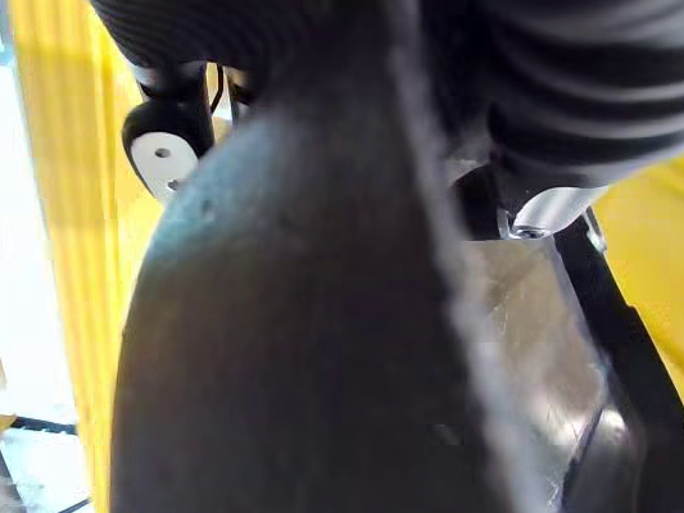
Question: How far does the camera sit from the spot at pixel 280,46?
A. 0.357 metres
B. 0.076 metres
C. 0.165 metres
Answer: B.

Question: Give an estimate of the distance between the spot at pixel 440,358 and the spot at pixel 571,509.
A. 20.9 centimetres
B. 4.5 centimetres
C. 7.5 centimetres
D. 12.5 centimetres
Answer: C.

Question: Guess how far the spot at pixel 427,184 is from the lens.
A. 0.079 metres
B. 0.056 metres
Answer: A.

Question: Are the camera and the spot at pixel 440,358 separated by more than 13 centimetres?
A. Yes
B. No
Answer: B.

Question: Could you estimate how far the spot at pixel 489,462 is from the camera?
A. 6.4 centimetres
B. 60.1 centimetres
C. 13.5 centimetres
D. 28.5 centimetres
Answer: A.

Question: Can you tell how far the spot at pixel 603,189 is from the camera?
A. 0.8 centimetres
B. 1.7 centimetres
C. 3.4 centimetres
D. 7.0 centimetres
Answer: D.

